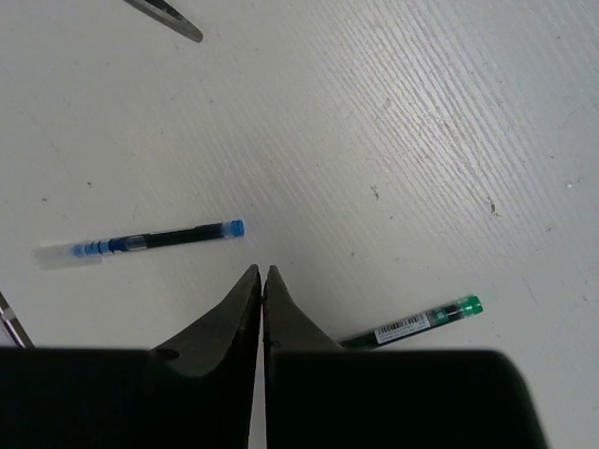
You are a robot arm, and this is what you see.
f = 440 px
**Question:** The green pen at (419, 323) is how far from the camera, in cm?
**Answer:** approximately 24.0 cm

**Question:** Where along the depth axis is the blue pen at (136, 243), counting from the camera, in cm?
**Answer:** approximately 26.2 cm

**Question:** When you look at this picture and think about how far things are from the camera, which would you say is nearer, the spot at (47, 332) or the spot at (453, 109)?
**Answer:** the spot at (453, 109)

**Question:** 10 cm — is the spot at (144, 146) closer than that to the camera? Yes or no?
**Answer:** no

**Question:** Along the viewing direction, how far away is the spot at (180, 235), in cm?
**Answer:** approximately 25.8 cm

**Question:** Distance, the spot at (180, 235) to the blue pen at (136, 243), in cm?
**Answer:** approximately 2.9 cm

